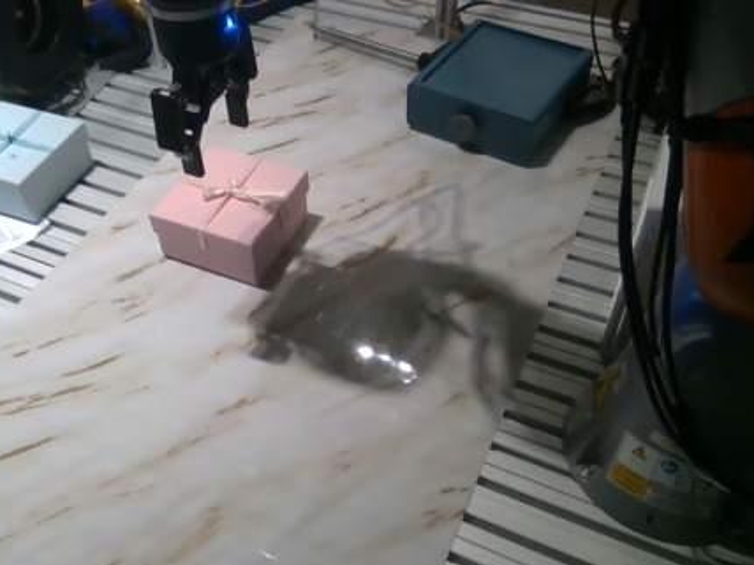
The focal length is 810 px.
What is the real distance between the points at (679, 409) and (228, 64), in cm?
50.9
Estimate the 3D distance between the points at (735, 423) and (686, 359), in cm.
6.3
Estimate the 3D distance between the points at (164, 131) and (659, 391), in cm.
49.8
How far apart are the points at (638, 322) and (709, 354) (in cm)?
6.7
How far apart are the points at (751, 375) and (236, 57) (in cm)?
55.8
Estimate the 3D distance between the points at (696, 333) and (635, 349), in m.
0.054
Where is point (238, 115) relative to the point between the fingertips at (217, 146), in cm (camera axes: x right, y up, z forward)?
2.0, 3.7, 1.6
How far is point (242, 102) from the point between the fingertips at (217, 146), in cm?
5.2
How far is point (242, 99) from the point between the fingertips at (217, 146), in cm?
5.5
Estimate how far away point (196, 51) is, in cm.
71.6
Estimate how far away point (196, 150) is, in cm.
78.3
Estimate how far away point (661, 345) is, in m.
0.684
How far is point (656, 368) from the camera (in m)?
0.684
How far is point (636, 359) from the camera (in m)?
0.703
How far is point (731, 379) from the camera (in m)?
0.653
